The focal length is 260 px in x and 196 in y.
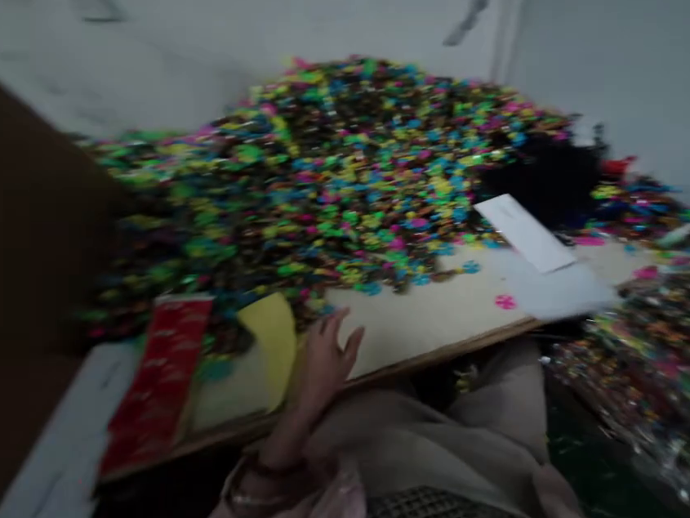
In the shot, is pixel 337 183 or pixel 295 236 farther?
pixel 337 183

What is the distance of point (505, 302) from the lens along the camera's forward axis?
48.3cm

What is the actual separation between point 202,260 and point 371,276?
0.362 m

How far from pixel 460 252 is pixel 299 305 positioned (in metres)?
0.417

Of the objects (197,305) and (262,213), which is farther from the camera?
(262,213)

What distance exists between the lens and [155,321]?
658mm

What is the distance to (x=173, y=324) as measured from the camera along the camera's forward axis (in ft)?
2.091

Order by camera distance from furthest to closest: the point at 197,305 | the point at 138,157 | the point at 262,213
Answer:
1. the point at 138,157
2. the point at 262,213
3. the point at 197,305

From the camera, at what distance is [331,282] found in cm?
68.6

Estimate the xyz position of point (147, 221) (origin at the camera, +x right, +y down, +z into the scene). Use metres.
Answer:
(-0.435, -0.118, 0.788)

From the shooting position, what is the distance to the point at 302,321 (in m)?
0.580

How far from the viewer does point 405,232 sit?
683 millimetres

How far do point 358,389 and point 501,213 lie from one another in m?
0.617

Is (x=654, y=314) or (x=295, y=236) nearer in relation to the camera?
(x=654, y=314)

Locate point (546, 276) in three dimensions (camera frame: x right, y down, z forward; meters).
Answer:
(0.487, 0.059, 0.529)

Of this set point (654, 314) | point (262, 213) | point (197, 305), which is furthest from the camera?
point (262, 213)

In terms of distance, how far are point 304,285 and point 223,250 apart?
8.02 inches

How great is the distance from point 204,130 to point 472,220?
1015mm

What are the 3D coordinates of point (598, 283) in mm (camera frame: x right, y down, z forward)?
(600, 83, 478)

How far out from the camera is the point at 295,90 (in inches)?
35.05

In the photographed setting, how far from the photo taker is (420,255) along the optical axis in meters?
0.636

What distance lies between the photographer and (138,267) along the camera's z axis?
792mm

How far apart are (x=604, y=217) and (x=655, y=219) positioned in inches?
5.19
